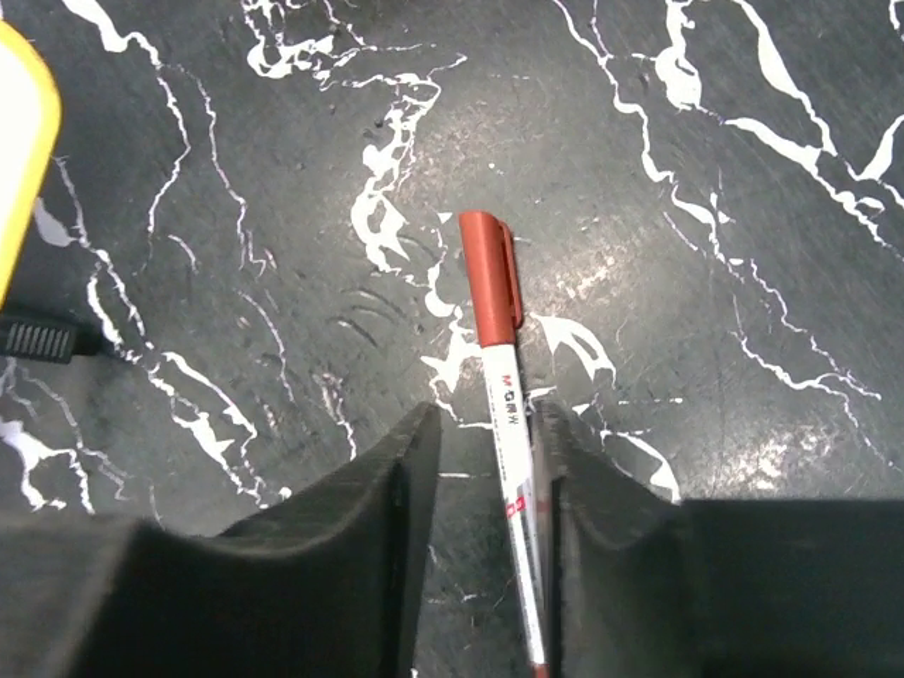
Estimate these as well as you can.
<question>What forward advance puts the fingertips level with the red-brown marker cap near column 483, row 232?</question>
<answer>63 mm</answer>
